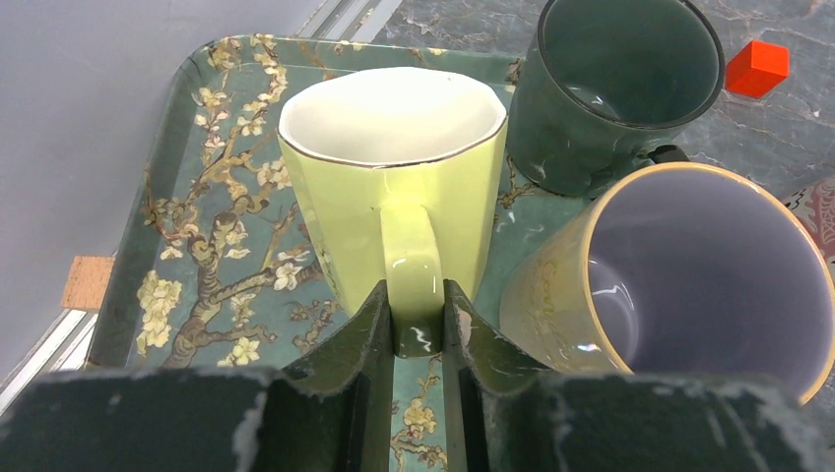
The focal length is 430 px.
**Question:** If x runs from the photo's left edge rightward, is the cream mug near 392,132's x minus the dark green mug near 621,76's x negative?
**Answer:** yes

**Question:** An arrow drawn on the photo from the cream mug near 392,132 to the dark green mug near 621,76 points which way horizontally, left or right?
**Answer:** right

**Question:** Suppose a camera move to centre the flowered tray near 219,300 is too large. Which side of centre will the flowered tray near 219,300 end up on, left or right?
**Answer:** right

